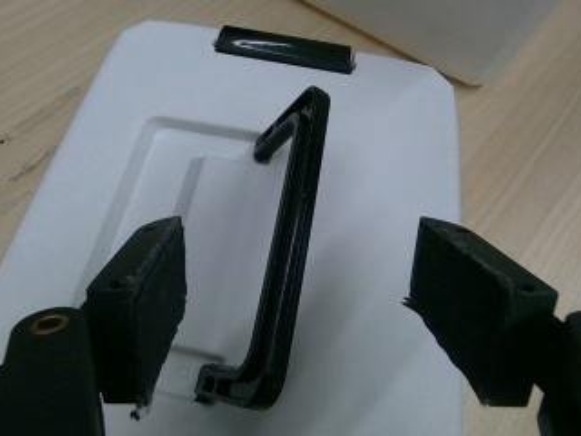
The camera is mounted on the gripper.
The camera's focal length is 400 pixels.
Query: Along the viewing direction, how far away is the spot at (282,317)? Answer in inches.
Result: About 4.0 inches
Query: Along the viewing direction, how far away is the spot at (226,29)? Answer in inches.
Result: About 7.8 inches
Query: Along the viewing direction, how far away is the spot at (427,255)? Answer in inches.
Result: About 3.8 inches
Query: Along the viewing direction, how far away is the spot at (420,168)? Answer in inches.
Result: About 7.0 inches
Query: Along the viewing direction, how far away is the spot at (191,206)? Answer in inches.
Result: About 6.4 inches
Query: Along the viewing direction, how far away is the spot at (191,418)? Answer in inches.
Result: About 5.2 inches
